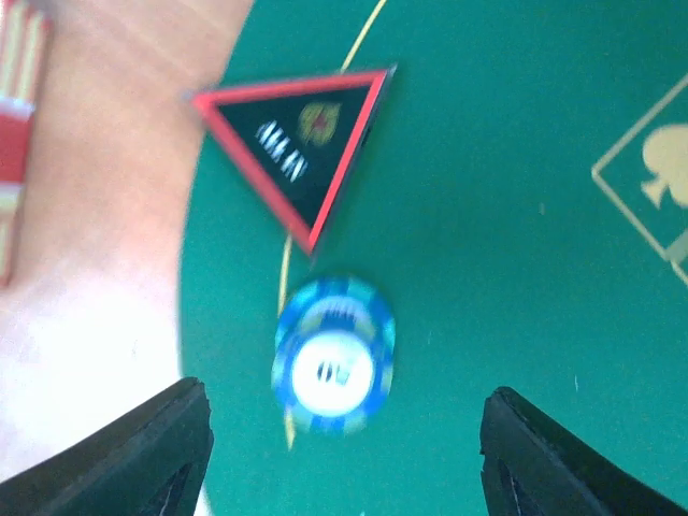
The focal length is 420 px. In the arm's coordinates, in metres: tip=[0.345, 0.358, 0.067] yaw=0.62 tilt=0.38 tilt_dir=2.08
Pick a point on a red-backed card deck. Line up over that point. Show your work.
Red-backed card deck: at (25, 24)
Spot straight below the gripper: (344, 350)
Error right in the image ≈ -0.097 m
Error up in the image ≈ 0.102 m
Image right, in the arm's axes = (cos(yaw), sin(yaw)) = (cos(0.62), sin(0.62)) = (0.814, 0.581)
Image up, in the arm's axes = (-sin(yaw), cos(yaw)) = (-0.581, 0.814)
Move = error right · image right + error up · image up = -0.097 · (0.814, 0.581) + 0.102 · (-0.581, 0.814) = (-0.138, 0.027) m
Target = tip + move = (0.345, 0.358) + (-0.138, 0.027) = (0.207, 0.385) m
Distance to move = √((-0.138)² + 0.027²) = 0.141 m
Lined up already (within 0.02 m)? 0.141 ≥ 0.02, so no
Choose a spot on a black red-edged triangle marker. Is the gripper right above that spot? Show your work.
Black red-edged triangle marker: at (292, 133)
Spot straight below the gripper: (344, 350)
Error right in the image ≈ -0.016 m
Error up in the image ≈ 0.070 m
Image right, in the arm's axes = (cos(yaw), sin(yaw)) = (cos(0.62), sin(0.62)) = (0.814, 0.581)
Image up, in the arm's axes = (-sin(yaw), cos(yaw)) = (-0.581, 0.814)
Move = error right · image right + error up · image up = -0.016 · (0.814, 0.581) + 0.070 · (-0.581, 0.814) = (-0.054, 0.048) m
Target = tip + move = (0.345, 0.358) + (-0.054, 0.048) = (0.291, 0.406) m
Distance to move = √((-0.054)² + 0.048²) = 0.072 m
Lined up (within 0.02 m)? 0.072 ≥ 0.02, so no
